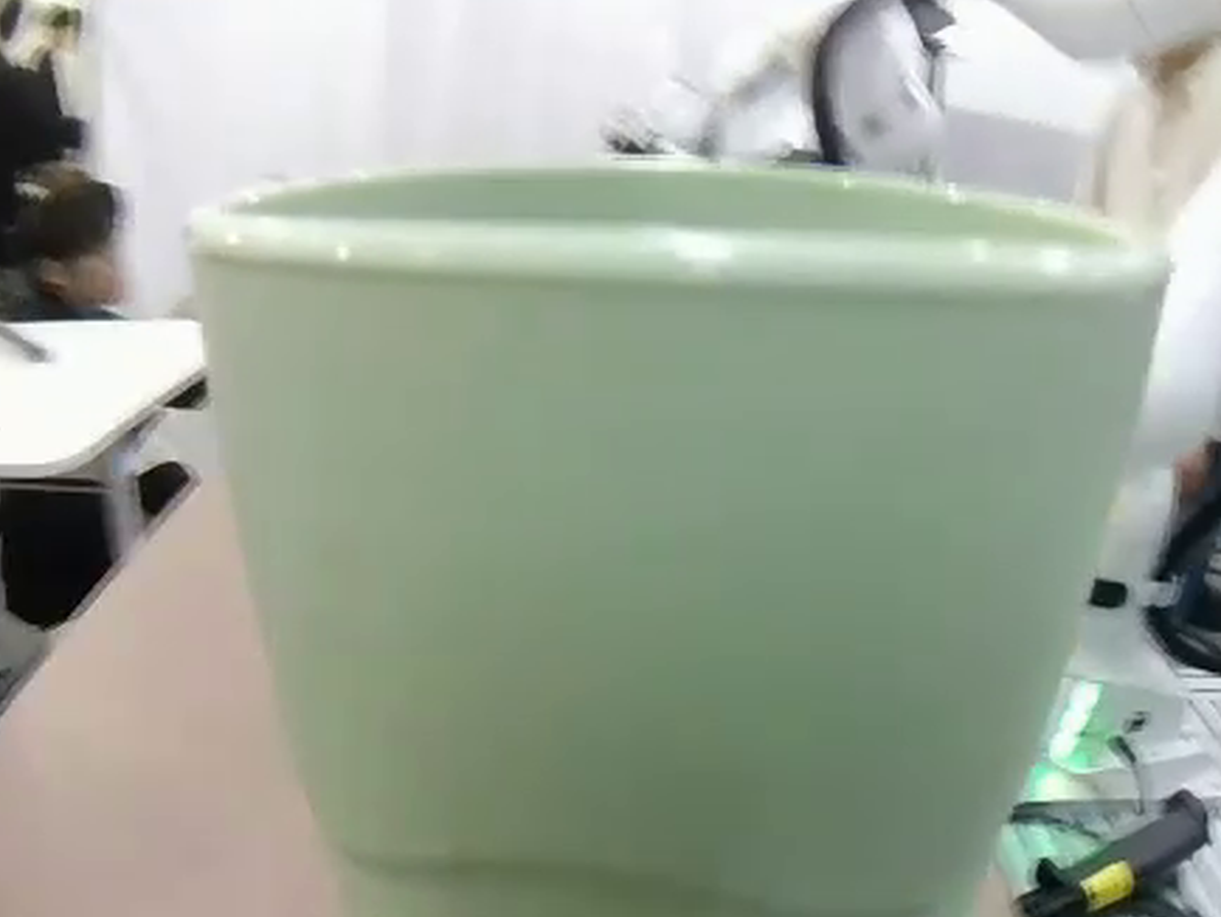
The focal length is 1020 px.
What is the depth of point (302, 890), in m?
0.459
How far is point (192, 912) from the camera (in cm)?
43.4
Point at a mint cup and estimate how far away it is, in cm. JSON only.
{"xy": [670, 493], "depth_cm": 5.4}
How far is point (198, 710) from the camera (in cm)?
57.3
